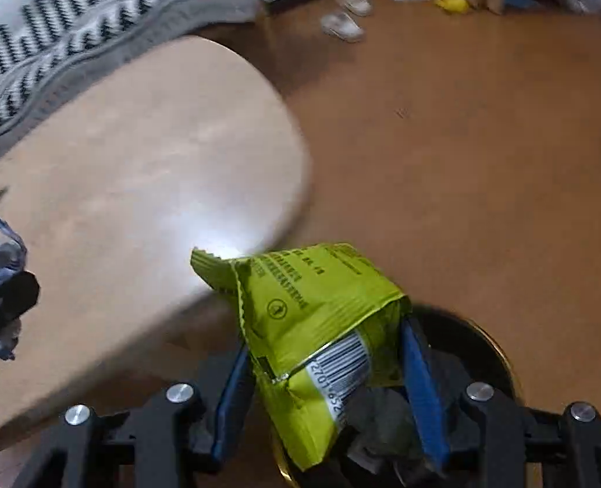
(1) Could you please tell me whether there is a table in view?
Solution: Yes, there is.
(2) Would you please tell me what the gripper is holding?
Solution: A yellow-green wrapper
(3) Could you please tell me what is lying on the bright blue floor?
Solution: The floor is actually brown rather than bright blue, and a pair of light-coloured shoes appears to be on it.
(4) Estimate depth: the green wrapper @ column 317, row 323. Report lengths in m. Leave out the unit.
Solution: 0.098
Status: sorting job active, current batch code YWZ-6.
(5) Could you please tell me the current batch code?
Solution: The current batch code is YWZ-6.
(6) what depth is the point at column 145, row 37 at
Report lengths in m. Leave out the unit.
Solution: 0.848
(7) camera to the point at column 412, row 53 distance pls
Report lengths in m. Leave out the unit.
Solution: 1.121
(8) Checking: how far is the bin @ column 498, row 358 from my camera right now, in m? Leave out the unit.
Solution: 0.300
